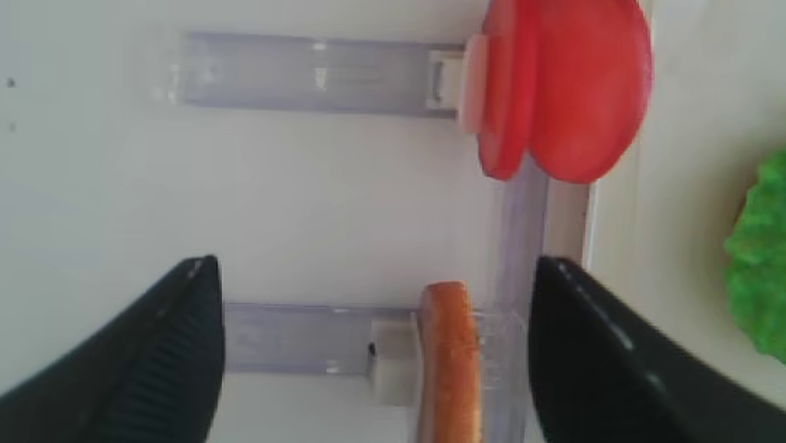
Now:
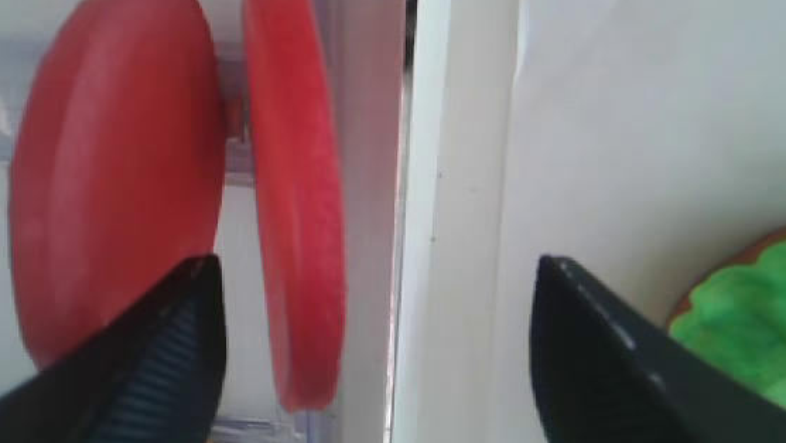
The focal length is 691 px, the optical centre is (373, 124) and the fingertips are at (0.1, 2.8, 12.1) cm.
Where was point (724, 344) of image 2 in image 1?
[777, 204]
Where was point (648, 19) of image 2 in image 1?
[719, 22]
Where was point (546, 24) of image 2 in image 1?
[668, 26]
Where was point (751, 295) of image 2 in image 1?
out of view
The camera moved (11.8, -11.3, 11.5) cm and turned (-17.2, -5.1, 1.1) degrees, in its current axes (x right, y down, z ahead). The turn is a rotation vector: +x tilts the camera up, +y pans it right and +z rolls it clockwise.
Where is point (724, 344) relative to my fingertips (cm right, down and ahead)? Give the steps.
Match in image 1: (777, 204)
Lens distortion: small
Corrected for the turn = (777, 204) rotated by (17.2, 5.1, -1.1) degrees = (870, -16)
Shift in y = -16 − 344 = -360 px
Pixels from centre = -16 − 124 = -140 px
Depth = (focal length × move down − pixels from centre × move ahead) / shift = (691 × (-11.3) − (-140) × 11.5) / (-360) = (-7808.3 − (-1610)) / (-360) = -6198.3 / (-360) = 17.2 cm
Right of the camera ≈ 8.6 cm
Down from the camera ≈ 5.4 cm
Offset = (right, down, depth) − fingertips = (8.6, 5.4, 17.2) − (0.1, 2.8, 12.1) = (8.5, 2.6, 5.1) cm
Between the fingers? no
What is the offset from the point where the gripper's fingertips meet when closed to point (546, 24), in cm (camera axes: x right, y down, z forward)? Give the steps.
Match in image 1: (668, 26)
Lens distortion: small
Corrected for the turn = (668, 26) rotated by (17.2, 5.1, -1.1) degrees = (774, -220)
Shift in y = -220 − 24 = -244 px
Pixels from centre = -220 − 124 = -344 px
Depth = (focal length × move down − pixels from centre × move ahead) / shift = (691 × (-11.3) − (-344) × 11.5) / (-244) = (-7808.3 − (-3956)) / (-244) = -3852.3 / (-244) = 15.8 cm
Right of the camera = (x − centre x) × depth / focal length = (546 − 373) × 15.8 / 691 = 4.0 cm
Down from the camera = (y − centre y) × depth / focal length = (24 − 124) × 15.8 / 691 = -2.3 cm
Offset = (right, down, depth) − fingertips = (4.0, -2.3, 15.8) − (0.1, 2.8, 12.1) = (3.9, -5.1, 3.7) cm
Between the fingers? no
